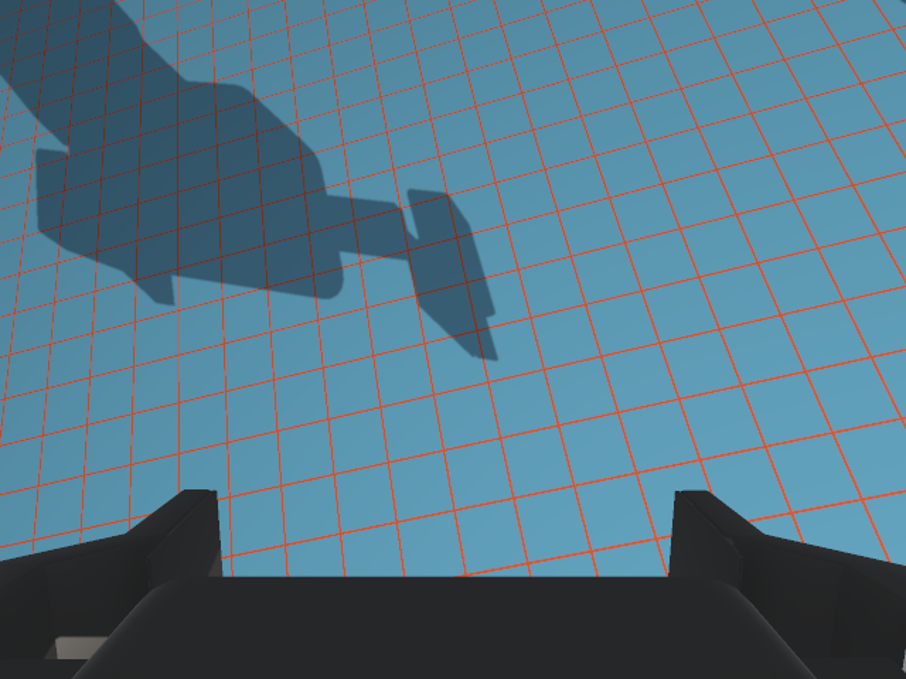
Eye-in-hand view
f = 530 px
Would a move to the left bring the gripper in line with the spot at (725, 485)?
No.
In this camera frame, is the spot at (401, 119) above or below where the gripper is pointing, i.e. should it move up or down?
Up.
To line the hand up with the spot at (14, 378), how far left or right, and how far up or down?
Left: 20 cm; up: 1 cm.
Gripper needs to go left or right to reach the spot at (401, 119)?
Left.
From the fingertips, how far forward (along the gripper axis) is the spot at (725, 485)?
5 cm.
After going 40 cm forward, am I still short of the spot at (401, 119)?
No.
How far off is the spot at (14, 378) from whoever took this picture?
25 cm.
